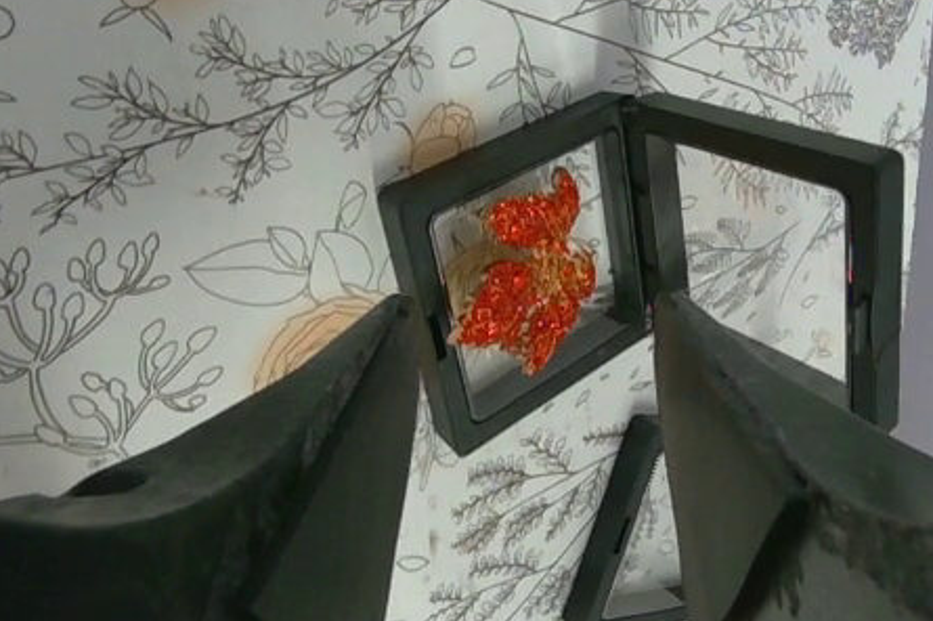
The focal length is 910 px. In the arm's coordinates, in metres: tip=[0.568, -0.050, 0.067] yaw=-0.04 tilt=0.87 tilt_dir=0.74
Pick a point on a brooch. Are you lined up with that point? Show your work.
Brooch: pixel (531, 273)
Going straight down, the gripper lands at: (359, 220)
Gap right in the image ≈ 0.033 m
Gap up in the image ≈ -0.016 m
Image right, in the arm's axes = (cos(yaw), sin(yaw)) = (cos(-0.04), sin(-0.04)) = (0.999, -0.040)
Image up, in the arm's axes = (-sin(yaw), cos(yaw)) = (0.040, 0.999)
Move = gap right * image right + gap up * image up = 0.033 * (0.999, -0.040) + (-0.016) * (0.040, 0.999) = (0.032, -0.017) m
Target = tip + move = (0.568, -0.050) + (0.032, -0.017) = (0.600, -0.067) m
Length of the move = sqrt(0.032^2 + (-0.017)^2) = 0.036 m
Lined up (within 0.02 m)? 0.036 >= 0.02, so no
